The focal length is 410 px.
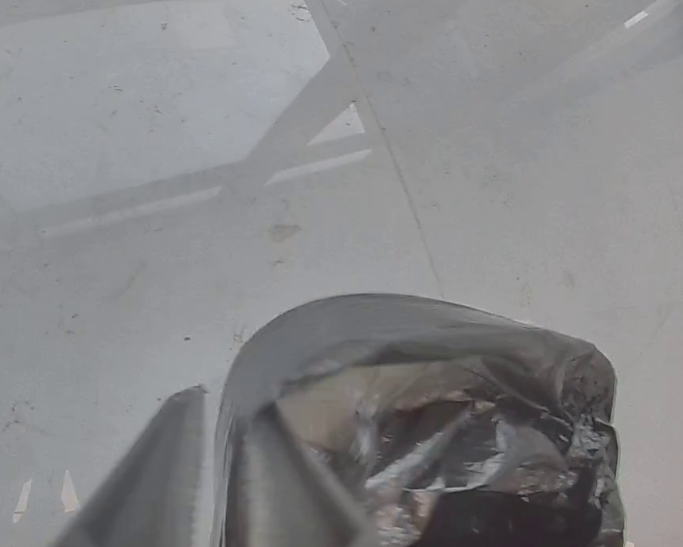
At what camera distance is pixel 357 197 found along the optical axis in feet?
1.47

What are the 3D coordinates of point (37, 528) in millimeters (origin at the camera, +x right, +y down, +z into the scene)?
(-235, 237, 272)

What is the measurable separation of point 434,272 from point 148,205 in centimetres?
32.1

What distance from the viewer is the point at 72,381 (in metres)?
0.30

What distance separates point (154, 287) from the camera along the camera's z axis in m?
0.34

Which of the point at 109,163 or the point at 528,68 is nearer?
the point at 109,163

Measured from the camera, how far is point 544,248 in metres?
0.60

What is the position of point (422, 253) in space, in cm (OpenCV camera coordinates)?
(9.2, -2.1, 48.5)

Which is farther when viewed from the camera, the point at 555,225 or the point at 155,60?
the point at 555,225

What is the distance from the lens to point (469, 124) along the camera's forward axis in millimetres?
550

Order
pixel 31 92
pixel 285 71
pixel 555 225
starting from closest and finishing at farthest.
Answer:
pixel 31 92
pixel 285 71
pixel 555 225

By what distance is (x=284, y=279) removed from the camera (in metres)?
0.40

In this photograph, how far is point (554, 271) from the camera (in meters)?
0.61

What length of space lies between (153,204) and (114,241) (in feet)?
0.16

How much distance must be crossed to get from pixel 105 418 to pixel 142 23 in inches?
15.44

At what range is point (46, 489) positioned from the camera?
0.28 m

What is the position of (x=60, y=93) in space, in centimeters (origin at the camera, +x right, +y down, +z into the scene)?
(-25.8, -16.4, 29.9)

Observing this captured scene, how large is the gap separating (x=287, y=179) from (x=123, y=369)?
0.24 meters

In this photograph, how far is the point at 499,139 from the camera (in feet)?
1.90

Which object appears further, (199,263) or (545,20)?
(545,20)

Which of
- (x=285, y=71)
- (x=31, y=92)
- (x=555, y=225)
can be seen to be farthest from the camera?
(x=555, y=225)

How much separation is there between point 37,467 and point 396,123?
1.687 ft

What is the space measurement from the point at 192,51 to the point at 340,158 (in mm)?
198
